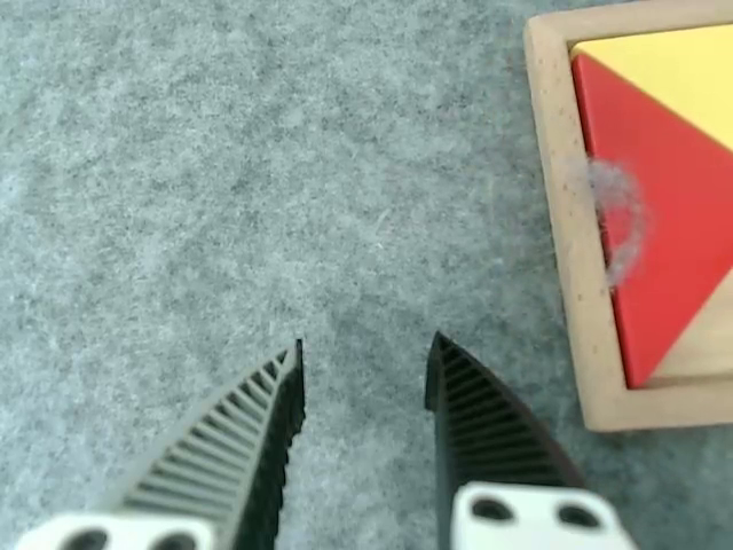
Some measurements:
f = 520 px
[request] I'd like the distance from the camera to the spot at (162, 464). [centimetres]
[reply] 8.8
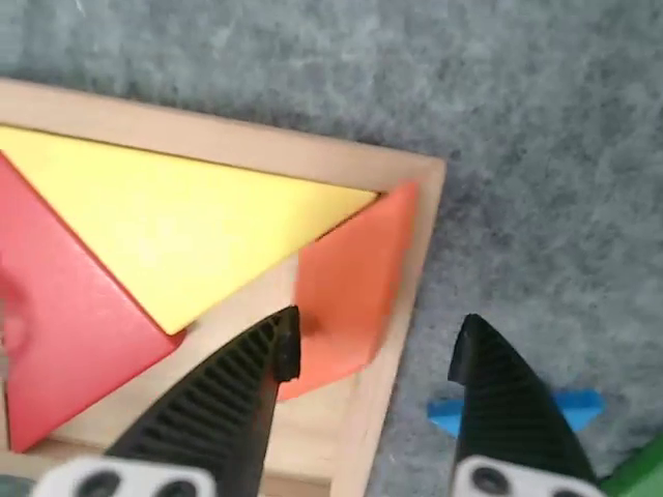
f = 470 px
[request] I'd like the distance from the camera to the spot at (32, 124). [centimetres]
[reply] 11.0
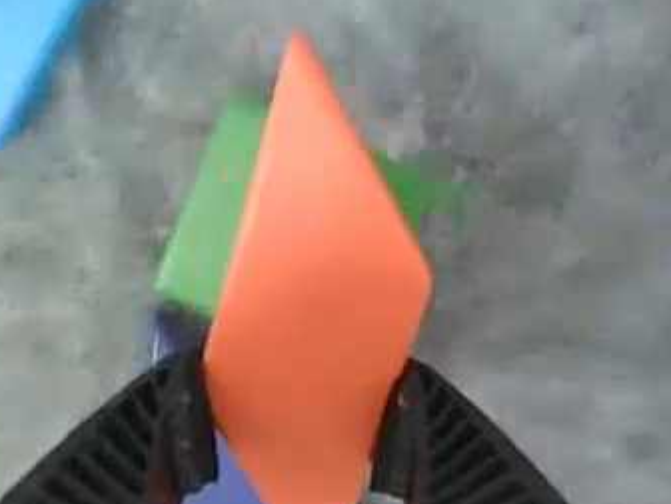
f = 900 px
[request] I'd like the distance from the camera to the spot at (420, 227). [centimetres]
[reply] 15.4
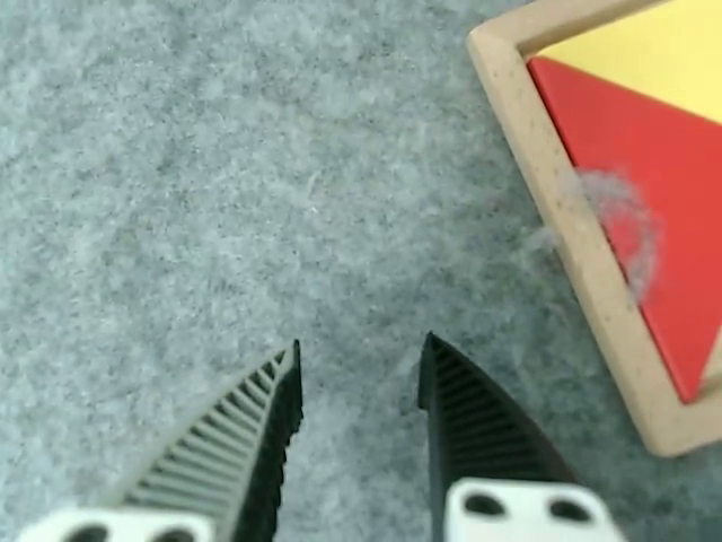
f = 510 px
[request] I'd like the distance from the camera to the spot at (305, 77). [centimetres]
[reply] 15.4
